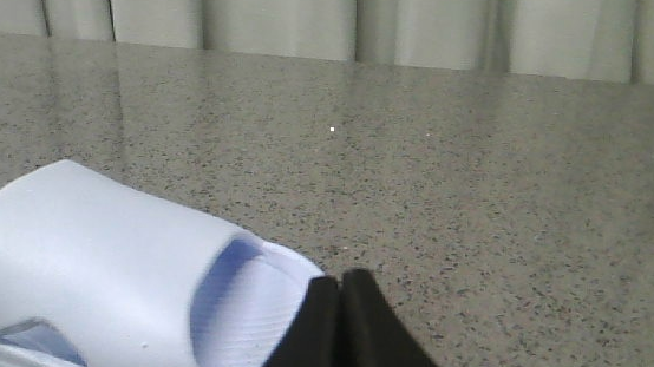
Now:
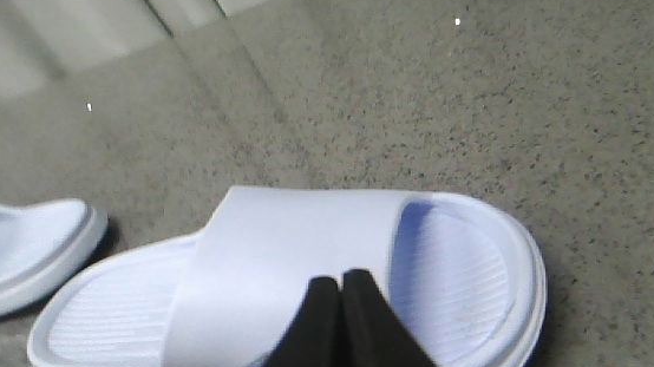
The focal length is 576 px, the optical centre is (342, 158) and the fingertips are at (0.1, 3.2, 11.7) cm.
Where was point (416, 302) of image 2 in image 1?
[210, 333]
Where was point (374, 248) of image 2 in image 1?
[188, 268]
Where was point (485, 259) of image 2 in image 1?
[293, 309]
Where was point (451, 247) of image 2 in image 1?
[263, 293]
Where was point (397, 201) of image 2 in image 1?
[226, 232]
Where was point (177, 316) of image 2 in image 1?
out of view
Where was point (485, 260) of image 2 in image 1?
[292, 311]
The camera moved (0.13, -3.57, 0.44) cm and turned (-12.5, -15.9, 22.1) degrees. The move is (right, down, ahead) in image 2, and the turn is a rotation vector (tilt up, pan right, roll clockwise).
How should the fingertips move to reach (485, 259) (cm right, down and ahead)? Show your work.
Match in image 1: (293, 309)
Lens distortion: small
Corrected for the turn = (293, 309) rotated by (12.5, 15.9, -22.1) degrees = (487, 161)
Parallax in y = 161 - 259 = -98 px
Pixels from centre = 161 - 158 = 3 px
Depth = (focal length · move down - pixels from centre · move ahead) / parallax = (576 · (-3.57) - 3 · 0.44) / (-98) = (-2056.32 - 1.32) / (-98) = -2057.64 / (-98) = 21.0 cm
Right of the camera = (x - centre x) · depth / focal length = (485 - 342) · 21.0 / 576 = 5.2 cm
Down from the camera = (y - centre y) · depth / focal length = (259 - 158) · 21.0 / 576 = 3.7 cm
From the fingertips = (right, down, depth) - fingertips = (5.2, 3.7, 21.0) - (0.1, 3.2, 11.7) = (5.1, 0.5, 9.3) cm
Between the fingers? no
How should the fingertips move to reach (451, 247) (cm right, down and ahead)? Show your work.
Match in image 1: (263, 293)
Lens distortion: small
Corrected for the turn = (263, 293) rotated by (12.5, 15.9, -22.1) degrees = (452, 157)
Parallax in y = 157 - 247 = -90 px
Pixels from centre = 157 - 158 = -1 px
Depth = (focal length · move down - pixels from centre · move ahead) / parallax = (576 · (-3.57) - (-1) · 0.44) / (-90) = (-2056.32 - (-0.44)) / (-90) = -2055.88 / (-90) = 22.8 cm
Right of the camera = (x - centre x) · depth / focal length = (451 - 342) · 22.8 / 576 = 4.3 cm
Down from the camera = (y - centre y) · depth / focal length = (247 - 158) · 22.8 / 576 = 3.5 cm
From the fingertips = (right, down, depth) - fingertips = (4.3, 3.5, 22.8) - (0.1, 3.2, 11.7) = (4.2, 0.3, 11.1) cm
Between the fingers? no
